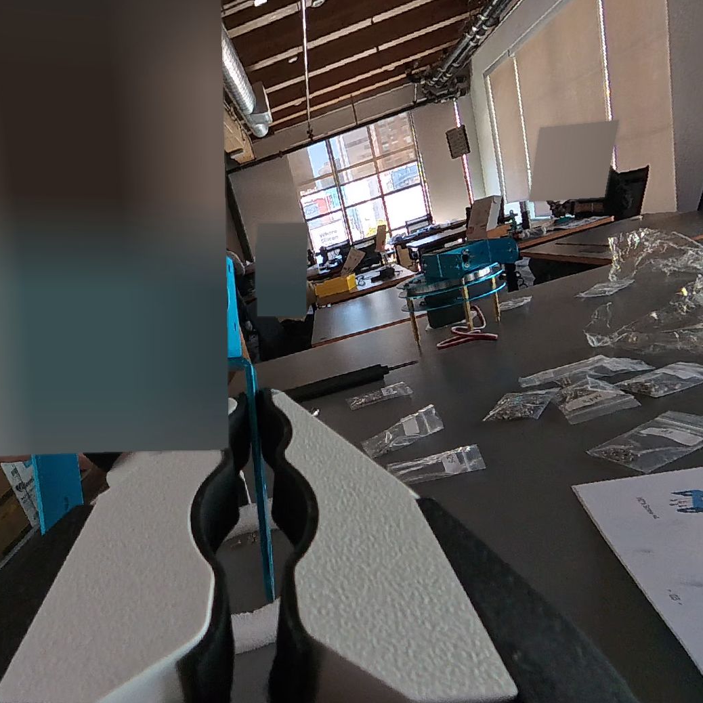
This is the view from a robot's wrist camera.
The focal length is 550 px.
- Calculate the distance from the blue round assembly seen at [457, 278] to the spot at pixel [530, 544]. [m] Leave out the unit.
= 0.426
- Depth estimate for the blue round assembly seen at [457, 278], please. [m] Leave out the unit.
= 0.655
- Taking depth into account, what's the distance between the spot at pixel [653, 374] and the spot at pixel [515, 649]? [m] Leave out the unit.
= 0.407
